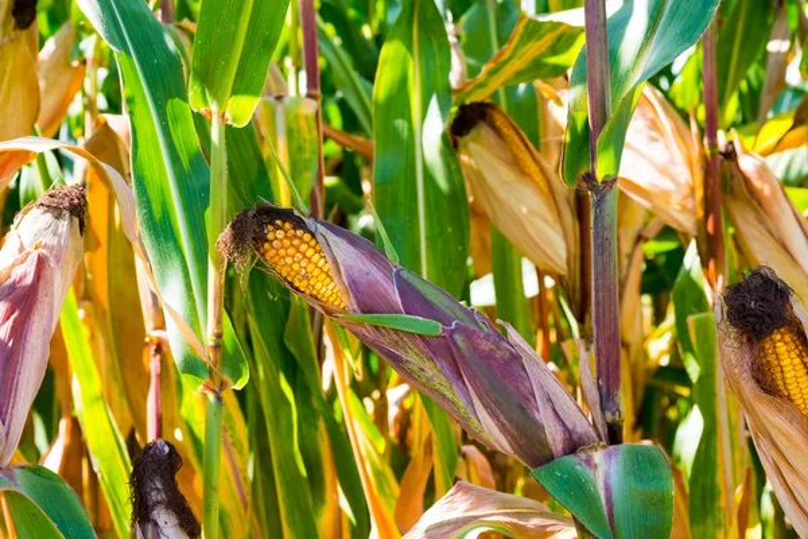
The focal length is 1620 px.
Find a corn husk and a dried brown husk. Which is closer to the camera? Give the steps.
Corn husk: pixel (431, 357), depth ≈ 93.8 cm
Dried brown husk: pixel (516, 187), depth ≈ 134.6 cm
Comparison: 93.8 < 134.6
Closer: corn husk
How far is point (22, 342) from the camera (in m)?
0.96
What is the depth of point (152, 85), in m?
1.04
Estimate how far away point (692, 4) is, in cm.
97.6
